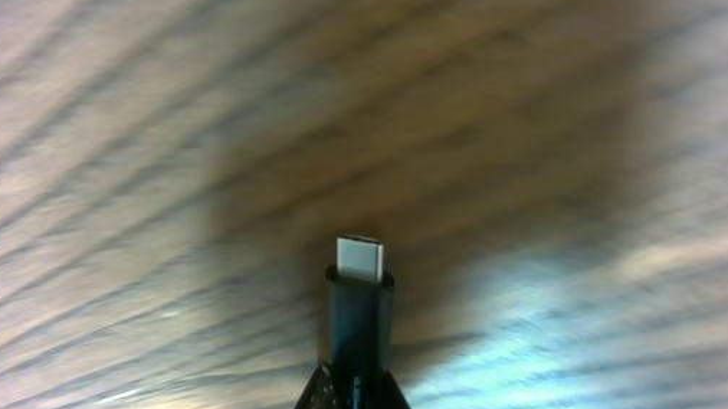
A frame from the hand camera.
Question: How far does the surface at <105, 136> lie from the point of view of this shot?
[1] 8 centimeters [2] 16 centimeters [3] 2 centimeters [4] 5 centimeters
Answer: [1]

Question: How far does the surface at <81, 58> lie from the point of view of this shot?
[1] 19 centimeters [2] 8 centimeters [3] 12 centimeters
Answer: [2]

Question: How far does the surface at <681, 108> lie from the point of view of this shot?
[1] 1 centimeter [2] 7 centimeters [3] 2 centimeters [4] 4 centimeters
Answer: [2]

